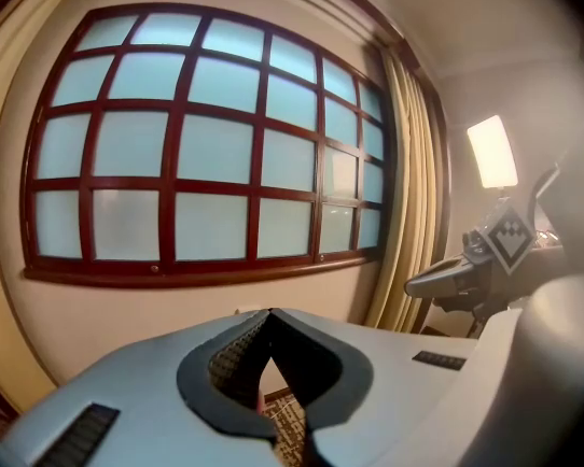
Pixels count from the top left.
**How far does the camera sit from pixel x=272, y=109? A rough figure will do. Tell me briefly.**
About 494 mm.

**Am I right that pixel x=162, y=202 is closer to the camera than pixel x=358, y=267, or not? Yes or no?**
yes

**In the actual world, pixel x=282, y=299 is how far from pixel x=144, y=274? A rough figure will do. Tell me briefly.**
511 mm

